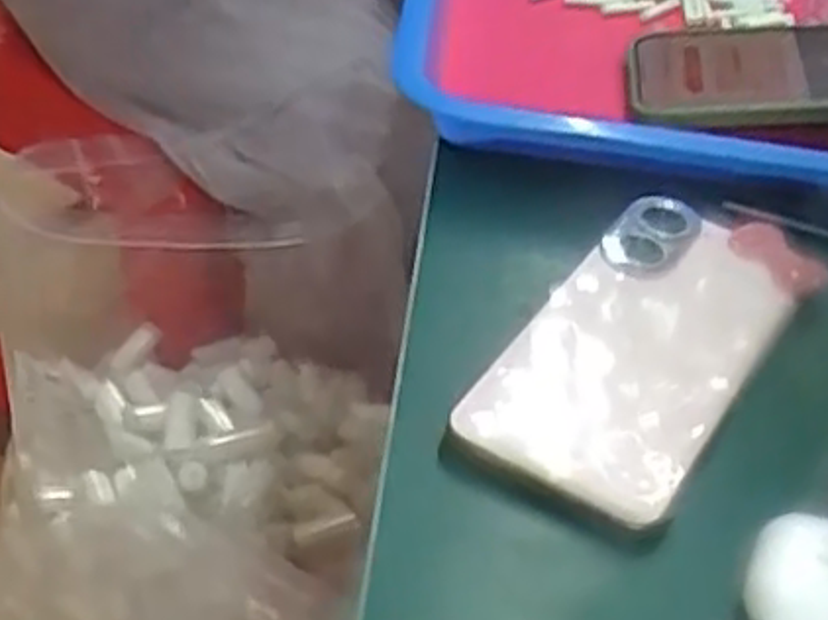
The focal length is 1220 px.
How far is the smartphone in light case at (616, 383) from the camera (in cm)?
44.1
